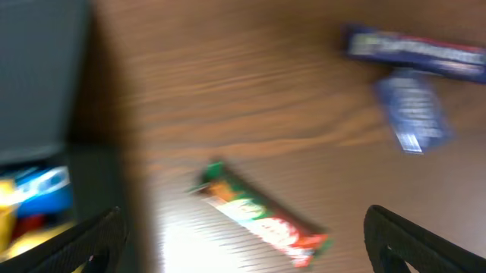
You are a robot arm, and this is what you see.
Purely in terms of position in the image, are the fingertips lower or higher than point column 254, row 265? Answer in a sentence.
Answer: In the image, the fingertips appear higher than point column 254, row 265.
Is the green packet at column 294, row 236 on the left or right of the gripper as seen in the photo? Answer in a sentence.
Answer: With the gripper as reference, the green packet at column 294, row 236 sits to the right.
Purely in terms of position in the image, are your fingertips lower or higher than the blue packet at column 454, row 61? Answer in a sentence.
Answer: The fingertips are lower in the image.
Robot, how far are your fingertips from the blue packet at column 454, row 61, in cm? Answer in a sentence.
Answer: From the end effector fingertips to the blue packet at column 454, row 61 it is 26.6 centimeters.
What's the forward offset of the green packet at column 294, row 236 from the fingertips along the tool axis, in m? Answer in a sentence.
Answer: Depth-wise, along the approach, the green packet at column 294, row 236 lies in front of the fingers by 0.108 meters.
